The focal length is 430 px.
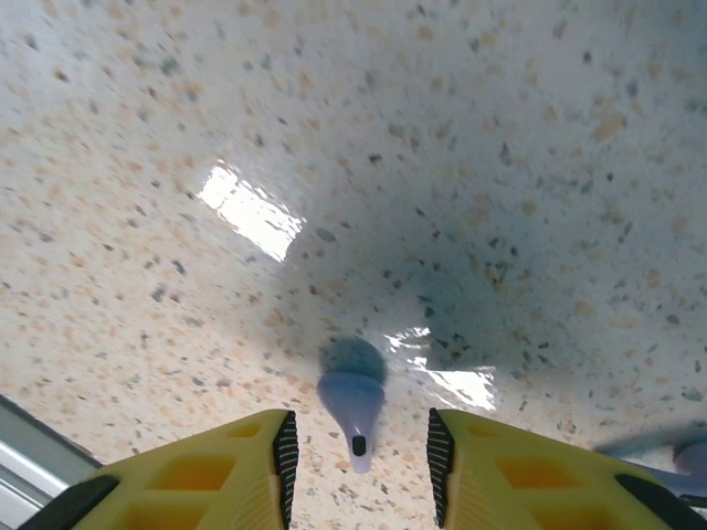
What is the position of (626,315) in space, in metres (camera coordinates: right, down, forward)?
(0.059, 0.010, 0.092)

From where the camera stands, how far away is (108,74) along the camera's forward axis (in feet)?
0.299

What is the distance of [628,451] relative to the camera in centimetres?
10.5

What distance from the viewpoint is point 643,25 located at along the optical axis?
0.241ft

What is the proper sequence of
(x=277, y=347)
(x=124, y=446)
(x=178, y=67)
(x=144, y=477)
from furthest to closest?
1. (x=124, y=446)
2. (x=277, y=347)
3. (x=178, y=67)
4. (x=144, y=477)

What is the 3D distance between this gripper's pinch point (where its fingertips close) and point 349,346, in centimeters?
2.1

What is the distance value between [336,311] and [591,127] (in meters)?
0.065

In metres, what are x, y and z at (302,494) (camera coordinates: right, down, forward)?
(-0.016, 0.067, 0.128)

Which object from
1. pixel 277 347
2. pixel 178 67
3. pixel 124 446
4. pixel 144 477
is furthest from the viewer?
pixel 124 446

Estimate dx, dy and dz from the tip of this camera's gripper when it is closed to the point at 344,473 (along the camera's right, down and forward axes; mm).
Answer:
(-5, 23, 29)

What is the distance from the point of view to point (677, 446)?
0.102 meters

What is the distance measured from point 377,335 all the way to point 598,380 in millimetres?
52

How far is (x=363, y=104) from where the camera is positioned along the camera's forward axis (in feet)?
0.280

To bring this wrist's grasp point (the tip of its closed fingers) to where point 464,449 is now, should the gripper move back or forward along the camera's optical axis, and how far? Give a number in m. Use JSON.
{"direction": "back", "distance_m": 0.023}

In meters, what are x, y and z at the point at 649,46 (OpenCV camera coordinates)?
(0.051, -0.039, 0.074)

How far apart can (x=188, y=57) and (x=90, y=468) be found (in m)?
0.131

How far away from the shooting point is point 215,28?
8.4 centimetres

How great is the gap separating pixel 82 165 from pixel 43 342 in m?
0.057

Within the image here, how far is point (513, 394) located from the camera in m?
0.104

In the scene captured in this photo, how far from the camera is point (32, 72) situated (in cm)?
9.4

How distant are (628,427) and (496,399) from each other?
0.032 metres

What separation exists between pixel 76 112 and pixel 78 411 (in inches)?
3.48

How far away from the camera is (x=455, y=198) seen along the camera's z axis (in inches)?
3.51

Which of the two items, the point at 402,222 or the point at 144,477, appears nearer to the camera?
the point at 144,477

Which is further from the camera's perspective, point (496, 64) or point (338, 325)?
point (338, 325)

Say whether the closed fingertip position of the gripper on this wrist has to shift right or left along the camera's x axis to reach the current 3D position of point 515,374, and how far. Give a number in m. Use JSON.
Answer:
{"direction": "right", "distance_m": 0.037}

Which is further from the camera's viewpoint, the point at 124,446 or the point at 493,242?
the point at 124,446
